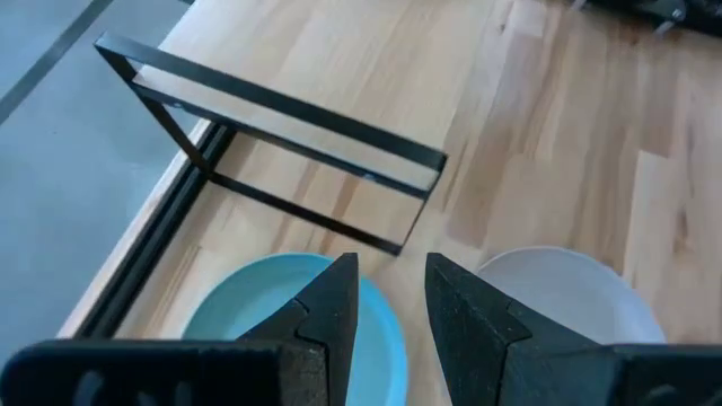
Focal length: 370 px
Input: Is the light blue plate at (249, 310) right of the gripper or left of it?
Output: Left.
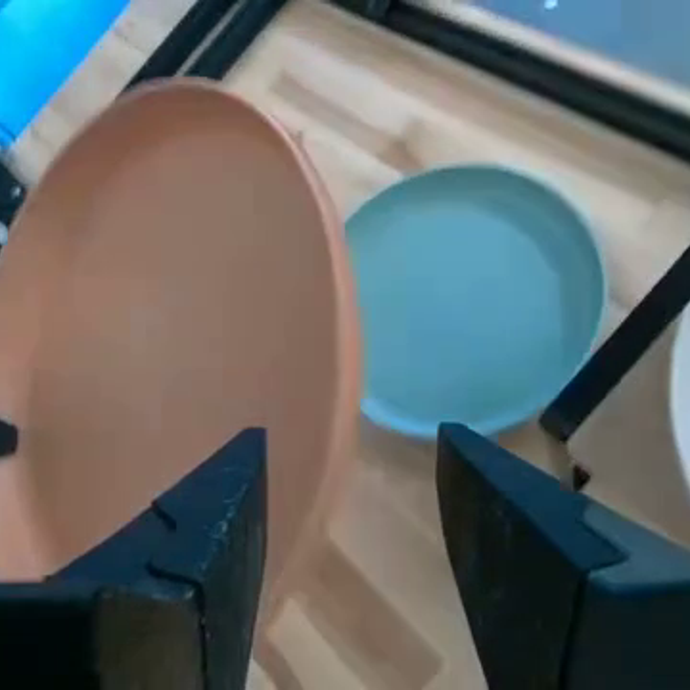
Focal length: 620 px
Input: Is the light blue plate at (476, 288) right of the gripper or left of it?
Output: Right.
